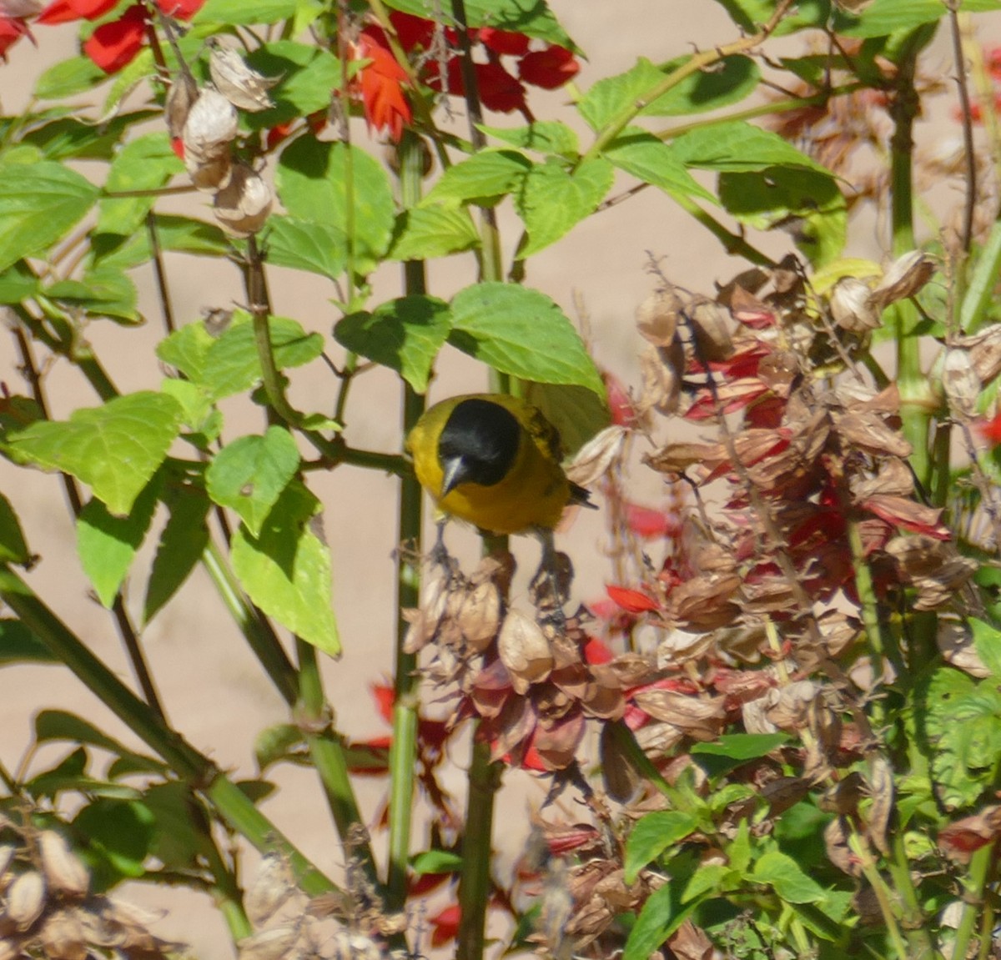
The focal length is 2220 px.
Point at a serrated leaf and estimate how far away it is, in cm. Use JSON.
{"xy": [106, 444], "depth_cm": 61.5}
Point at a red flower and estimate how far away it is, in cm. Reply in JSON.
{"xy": [382, 85], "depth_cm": 67.6}
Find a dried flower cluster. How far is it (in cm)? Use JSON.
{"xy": [219, 136], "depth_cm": 53.4}
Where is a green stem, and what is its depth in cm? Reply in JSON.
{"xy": [404, 589], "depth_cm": 73.9}
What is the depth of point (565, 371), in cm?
62.4
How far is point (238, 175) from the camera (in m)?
0.55
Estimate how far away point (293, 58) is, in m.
0.68
